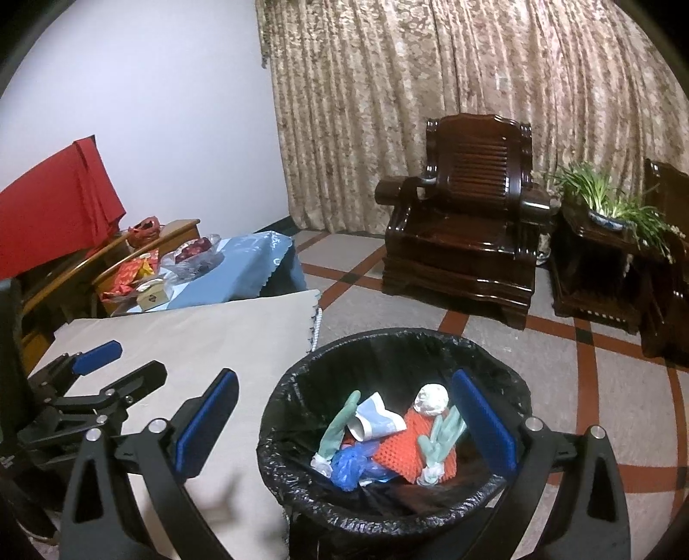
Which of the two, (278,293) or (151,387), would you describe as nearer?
(151,387)

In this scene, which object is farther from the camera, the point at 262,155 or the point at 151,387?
the point at 262,155

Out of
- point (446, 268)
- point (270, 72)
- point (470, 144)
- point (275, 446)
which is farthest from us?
point (270, 72)

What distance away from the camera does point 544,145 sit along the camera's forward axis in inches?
44.30

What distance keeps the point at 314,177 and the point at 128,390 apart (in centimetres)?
254.9

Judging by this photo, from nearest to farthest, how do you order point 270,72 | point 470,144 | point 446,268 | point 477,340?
1. point 477,340
2. point 446,268
3. point 470,144
4. point 270,72

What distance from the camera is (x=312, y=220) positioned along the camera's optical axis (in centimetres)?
260.7

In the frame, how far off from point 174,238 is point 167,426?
1.711 metres

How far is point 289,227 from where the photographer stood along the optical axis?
273.6 cm

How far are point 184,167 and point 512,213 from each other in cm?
237.7

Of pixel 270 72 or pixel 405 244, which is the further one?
pixel 270 72

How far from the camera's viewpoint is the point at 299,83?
1.874 meters

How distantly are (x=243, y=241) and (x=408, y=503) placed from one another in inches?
43.37

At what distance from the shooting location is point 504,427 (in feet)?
0.230

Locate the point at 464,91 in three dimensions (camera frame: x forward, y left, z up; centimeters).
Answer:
(122.9, -78.5, 132.4)

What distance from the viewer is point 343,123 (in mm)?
1918

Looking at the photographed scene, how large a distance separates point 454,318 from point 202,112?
2.423 meters

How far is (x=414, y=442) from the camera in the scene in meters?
0.359

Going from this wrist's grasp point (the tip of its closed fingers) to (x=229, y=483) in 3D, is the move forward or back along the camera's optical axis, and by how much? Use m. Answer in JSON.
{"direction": "forward", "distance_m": 0.129}

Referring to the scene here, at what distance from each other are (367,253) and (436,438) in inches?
68.54

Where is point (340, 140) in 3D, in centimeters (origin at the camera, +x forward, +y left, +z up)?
(201.7, 3.6, 131.9)

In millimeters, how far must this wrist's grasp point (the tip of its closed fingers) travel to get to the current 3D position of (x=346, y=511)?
191

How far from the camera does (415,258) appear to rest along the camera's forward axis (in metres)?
1.272

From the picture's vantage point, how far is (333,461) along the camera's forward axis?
356 millimetres

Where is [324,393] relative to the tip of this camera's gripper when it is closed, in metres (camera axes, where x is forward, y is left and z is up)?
(0.277, 0.034, -0.126)

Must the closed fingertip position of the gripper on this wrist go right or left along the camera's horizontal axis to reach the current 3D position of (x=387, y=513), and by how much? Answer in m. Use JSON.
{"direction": "right", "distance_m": 0.044}

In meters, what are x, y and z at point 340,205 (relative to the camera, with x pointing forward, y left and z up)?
(2.359, 0.038, 0.811)
